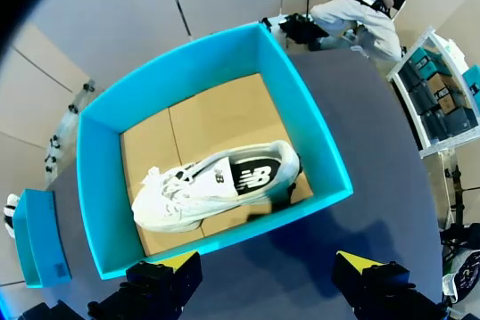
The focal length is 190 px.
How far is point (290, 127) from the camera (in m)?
0.314
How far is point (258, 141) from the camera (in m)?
0.339
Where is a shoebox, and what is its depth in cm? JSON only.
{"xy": [173, 94], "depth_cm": 30.9}
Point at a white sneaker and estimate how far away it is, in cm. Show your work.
Pixel: (173, 201)
Opposite edges: (209, 157), (221, 211)
Size in the image = sqrt((221 - 209)**2 + (211 - 157)**2) = 55 px
Actual size ~ 7.3 cm
Depth = focal length * actual size / size in the image = 190 * 7.3 / 55 = 25.2 cm
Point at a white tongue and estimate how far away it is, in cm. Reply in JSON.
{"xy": [215, 181], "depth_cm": 23.0}
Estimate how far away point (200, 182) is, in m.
0.234
